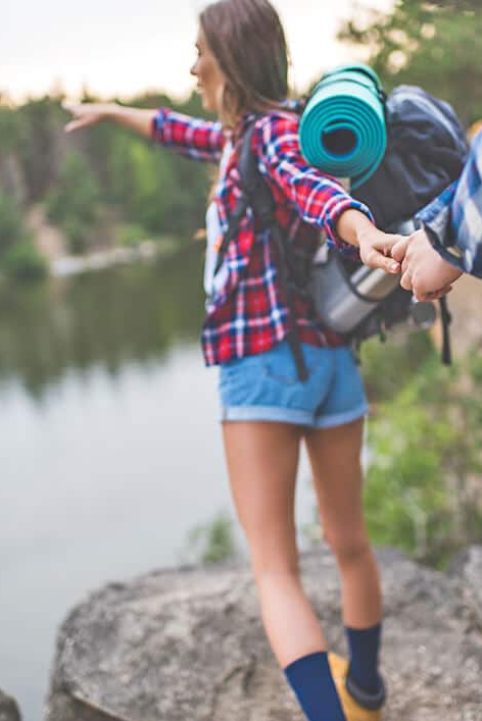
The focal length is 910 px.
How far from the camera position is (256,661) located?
2.47m

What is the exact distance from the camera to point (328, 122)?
160 cm

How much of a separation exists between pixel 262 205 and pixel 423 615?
147 cm

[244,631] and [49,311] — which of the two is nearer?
[244,631]

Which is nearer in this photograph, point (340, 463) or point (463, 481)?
point (340, 463)

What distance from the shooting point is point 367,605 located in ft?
6.81

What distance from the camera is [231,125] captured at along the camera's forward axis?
1854mm

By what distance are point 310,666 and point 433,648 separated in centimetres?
90

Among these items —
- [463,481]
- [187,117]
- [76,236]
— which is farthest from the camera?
[76,236]

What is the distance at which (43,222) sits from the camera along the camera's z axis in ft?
109

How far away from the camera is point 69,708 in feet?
7.48

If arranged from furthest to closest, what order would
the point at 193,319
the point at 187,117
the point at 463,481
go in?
the point at 193,319 > the point at 463,481 > the point at 187,117

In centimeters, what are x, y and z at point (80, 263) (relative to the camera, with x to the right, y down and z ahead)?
(-537, -323, 3046)

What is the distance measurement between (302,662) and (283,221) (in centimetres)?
87

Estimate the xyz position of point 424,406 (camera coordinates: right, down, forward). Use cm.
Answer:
(116, 29, 573)

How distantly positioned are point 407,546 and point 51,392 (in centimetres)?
745

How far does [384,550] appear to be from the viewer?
316 centimetres

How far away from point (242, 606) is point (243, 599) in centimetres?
4

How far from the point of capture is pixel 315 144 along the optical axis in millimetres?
1596

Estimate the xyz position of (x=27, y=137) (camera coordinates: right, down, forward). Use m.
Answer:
(-7.83, -8.18, 33.51)

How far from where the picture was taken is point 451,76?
461 centimetres

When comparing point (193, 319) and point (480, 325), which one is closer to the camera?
point (480, 325)

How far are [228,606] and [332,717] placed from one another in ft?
3.03
